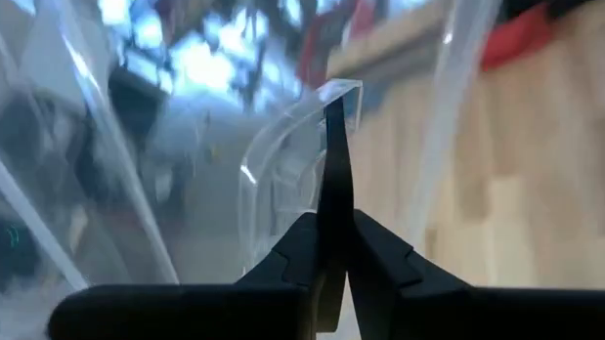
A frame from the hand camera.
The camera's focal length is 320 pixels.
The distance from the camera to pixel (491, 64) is 47 centimetres.
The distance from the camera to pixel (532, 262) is 34 centimetres.
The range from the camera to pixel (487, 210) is 40 centimetres.
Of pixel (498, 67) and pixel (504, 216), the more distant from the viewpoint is pixel (498, 67).
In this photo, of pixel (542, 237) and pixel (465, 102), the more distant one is pixel (465, 102).
